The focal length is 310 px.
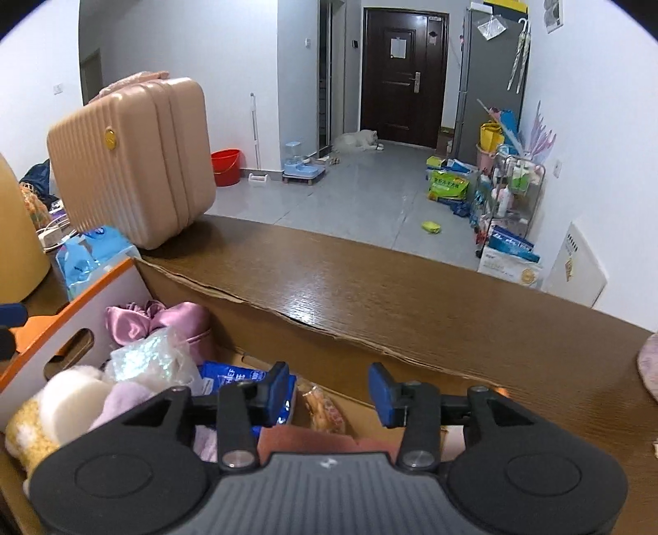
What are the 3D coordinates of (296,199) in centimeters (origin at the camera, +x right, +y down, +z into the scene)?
(-26.9, -76.3, 231.7)

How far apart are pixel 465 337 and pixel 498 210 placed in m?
1.628

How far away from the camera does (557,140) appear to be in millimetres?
1090

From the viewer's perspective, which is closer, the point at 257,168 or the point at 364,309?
the point at 364,309

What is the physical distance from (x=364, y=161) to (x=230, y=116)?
59.86 inches

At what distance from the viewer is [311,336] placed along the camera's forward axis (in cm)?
19.5

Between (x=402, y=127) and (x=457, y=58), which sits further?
(x=402, y=127)

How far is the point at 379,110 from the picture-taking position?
373.0cm

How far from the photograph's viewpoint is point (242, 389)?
9.1 centimetres

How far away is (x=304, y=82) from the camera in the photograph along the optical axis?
2395mm

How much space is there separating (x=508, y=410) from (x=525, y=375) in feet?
0.690

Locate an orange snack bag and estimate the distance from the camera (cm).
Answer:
(325, 408), 18.6 cm

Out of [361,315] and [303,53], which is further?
[303,53]

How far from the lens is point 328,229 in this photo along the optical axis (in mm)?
1963

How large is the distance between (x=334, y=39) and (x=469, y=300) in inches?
147.16

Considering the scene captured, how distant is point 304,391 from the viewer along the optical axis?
0.671 feet

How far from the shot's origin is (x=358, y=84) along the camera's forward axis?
3.548 m

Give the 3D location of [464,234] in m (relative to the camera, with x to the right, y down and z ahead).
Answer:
(0.927, -0.431, 1.952)

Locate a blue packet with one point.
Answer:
(230, 377)
